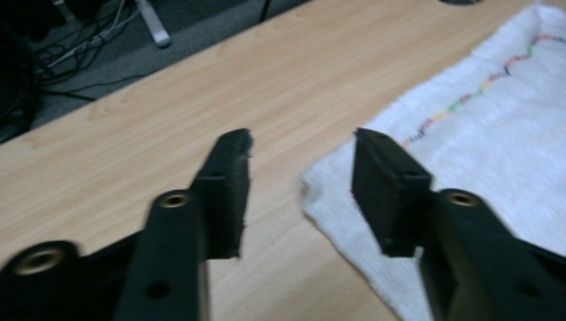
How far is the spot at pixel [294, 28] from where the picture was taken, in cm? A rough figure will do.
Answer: around 28 centimeters
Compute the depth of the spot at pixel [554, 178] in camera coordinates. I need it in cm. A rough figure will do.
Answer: around 17 centimeters
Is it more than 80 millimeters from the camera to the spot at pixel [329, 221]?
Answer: yes
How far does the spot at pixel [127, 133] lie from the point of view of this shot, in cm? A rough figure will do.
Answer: around 23 centimeters
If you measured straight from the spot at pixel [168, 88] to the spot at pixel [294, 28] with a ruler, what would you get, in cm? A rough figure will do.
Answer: around 13 centimeters
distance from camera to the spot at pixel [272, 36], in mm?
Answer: around 274 millimeters
